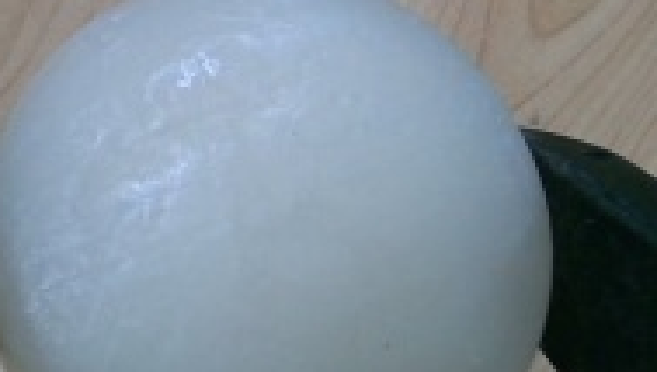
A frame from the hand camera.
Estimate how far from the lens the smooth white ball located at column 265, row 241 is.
7 cm

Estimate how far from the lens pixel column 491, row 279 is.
8 cm

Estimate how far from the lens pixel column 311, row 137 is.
7 cm

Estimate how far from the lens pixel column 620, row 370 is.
9 cm

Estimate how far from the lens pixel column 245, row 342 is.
7 cm

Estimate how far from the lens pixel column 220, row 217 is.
7 cm

